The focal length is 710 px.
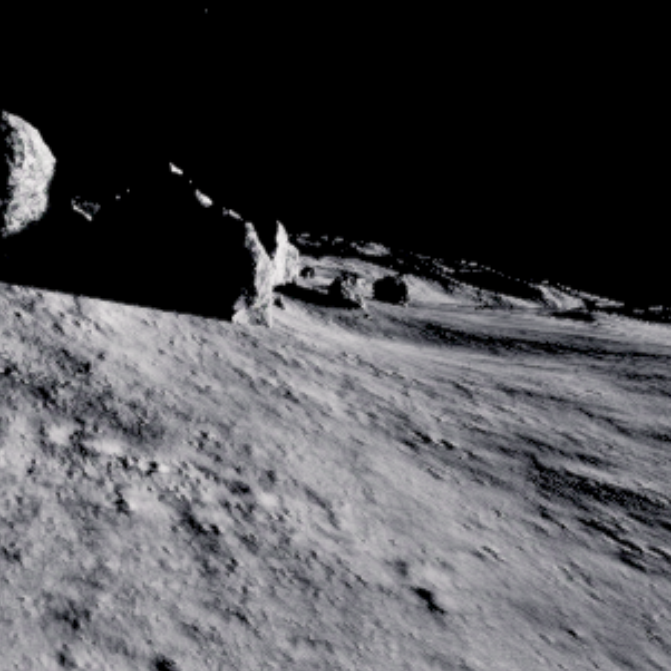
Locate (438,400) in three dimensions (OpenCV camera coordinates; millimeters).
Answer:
(4872, 3279, 33801)

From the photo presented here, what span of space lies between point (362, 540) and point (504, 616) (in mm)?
3829

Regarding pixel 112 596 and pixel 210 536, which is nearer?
pixel 112 596

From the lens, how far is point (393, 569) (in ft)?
50.1

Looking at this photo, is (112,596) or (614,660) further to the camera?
(614,660)

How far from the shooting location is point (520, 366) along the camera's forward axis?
60048mm

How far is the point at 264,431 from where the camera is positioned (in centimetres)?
2307

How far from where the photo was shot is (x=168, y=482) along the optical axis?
678 inches

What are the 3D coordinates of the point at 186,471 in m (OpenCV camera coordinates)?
(-3.89, 3.63, 18.23)

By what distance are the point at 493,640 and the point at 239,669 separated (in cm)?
523

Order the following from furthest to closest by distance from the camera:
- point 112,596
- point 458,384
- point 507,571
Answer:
point 458,384 → point 507,571 → point 112,596

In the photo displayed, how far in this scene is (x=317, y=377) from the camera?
32.5 m

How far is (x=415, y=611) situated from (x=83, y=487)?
7.90m

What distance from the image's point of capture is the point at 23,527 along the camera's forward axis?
523 inches

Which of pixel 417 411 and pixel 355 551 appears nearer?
pixel 355 551

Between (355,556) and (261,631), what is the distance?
4.22 m

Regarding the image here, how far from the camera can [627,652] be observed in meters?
13.5

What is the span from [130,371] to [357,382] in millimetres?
11626

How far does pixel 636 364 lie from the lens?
67.2m

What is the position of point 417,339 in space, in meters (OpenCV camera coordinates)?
(8.82, 1.00, 77.02)

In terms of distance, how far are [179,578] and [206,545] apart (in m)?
1.64

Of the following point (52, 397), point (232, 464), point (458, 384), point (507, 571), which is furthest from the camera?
point (458, 384)

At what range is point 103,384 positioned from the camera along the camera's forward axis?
23.5 metres
